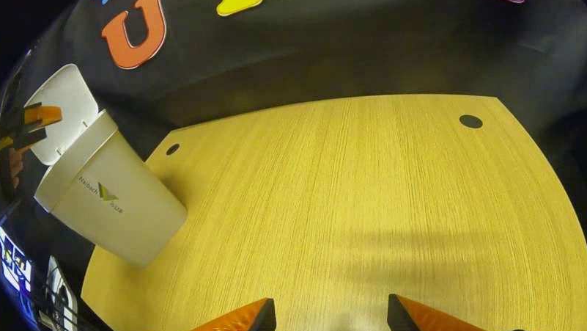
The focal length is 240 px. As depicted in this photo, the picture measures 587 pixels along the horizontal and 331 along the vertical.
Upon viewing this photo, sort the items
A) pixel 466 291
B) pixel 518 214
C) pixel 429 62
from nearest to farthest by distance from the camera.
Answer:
pixel 466 291 < pixel 518 214 < pixel 429 62

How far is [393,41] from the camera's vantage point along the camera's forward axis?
0.403m

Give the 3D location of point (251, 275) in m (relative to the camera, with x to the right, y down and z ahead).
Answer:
(-0.062, 0.164, 0.282)

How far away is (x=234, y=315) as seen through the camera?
10.9cm

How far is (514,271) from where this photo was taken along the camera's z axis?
158mm

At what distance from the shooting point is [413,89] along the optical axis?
0.491 metres

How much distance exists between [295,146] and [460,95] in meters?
0.433

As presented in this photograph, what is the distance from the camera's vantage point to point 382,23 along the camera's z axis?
14.81 inches

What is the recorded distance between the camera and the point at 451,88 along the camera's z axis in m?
0.452

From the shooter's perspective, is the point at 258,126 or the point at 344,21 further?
the point at 258,126

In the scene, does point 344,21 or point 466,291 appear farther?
point 344,21

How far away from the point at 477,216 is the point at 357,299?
0.662ft

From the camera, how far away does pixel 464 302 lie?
0.538ft

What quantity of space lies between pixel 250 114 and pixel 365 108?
0.317 m

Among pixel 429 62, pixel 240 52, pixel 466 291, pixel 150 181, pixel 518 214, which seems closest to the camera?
pixel 466 291

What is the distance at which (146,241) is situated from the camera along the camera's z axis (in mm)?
342

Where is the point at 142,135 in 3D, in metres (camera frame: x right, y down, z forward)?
(-0.507, -0.131, 0.664)

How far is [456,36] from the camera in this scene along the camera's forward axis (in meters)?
0.341

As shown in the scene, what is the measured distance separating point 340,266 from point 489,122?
1.467ft

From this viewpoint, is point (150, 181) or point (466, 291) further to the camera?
point (150, 181)

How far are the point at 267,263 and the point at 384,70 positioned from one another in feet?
1.629

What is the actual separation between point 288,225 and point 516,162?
1.335 feet

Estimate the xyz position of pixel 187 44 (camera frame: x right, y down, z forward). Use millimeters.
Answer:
(-285, -359, 486)
